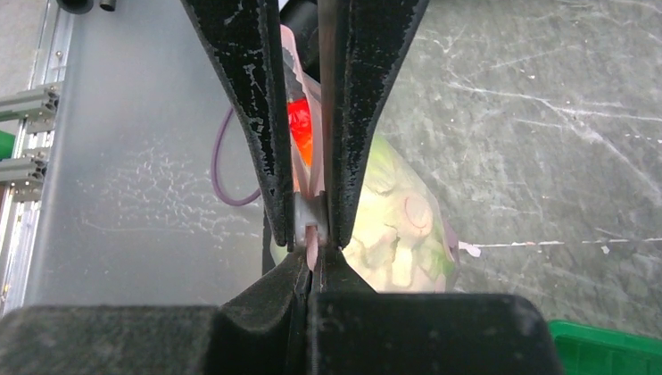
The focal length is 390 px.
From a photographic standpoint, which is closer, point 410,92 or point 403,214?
point 403,214

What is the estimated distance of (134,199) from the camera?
0.557m

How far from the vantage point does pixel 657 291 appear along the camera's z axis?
0.363 meters

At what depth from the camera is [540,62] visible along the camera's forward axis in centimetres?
44.8

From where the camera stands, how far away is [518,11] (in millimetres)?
471

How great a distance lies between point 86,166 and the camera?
23.65 inches

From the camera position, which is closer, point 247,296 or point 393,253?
point 247,296

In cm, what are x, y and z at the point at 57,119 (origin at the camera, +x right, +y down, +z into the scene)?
(-45.6, -11.4, 64.4)

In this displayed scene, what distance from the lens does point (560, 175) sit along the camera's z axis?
412mm

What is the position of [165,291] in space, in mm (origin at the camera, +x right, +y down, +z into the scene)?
(-217, 136, 506)

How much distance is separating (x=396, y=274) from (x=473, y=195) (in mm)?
244

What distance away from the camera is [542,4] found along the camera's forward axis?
46.4 cm

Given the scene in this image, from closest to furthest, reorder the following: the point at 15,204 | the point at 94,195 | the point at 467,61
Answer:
the point at 467,61 < the point at 94,195 < the point at 15,204

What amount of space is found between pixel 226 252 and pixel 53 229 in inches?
12.03

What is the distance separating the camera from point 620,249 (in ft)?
1.247

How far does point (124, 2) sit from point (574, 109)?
70.9cm

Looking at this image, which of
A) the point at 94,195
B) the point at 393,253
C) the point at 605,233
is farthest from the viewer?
the point at 94,195

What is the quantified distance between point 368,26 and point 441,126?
16.38 inches

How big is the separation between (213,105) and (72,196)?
10.49 inches

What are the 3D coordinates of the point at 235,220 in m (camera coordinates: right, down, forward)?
(-0.124, 0.042, 0.502)

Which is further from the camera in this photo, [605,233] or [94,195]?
[94,195]

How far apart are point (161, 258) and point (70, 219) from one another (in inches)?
7.26

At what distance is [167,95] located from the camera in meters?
0.587
